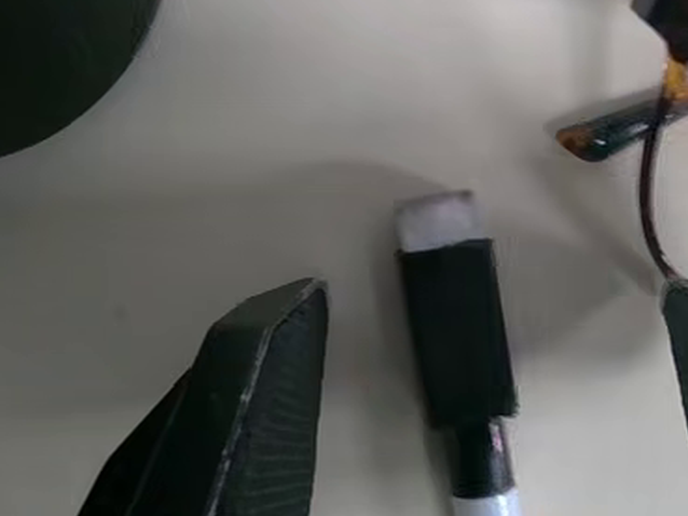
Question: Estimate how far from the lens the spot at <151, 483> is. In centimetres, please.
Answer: approximately 6.5 cm

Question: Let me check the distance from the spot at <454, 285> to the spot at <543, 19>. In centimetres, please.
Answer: approximately 4.2 cm

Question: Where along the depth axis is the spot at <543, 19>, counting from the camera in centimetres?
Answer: approximately 10.5 cm

